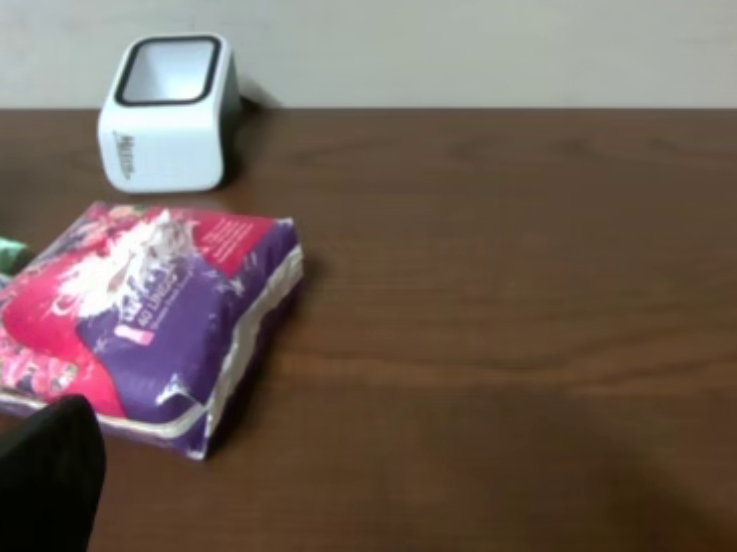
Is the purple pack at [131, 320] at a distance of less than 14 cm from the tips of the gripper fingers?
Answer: Nope.
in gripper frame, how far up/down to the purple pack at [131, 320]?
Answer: Down: 9.0 cm.
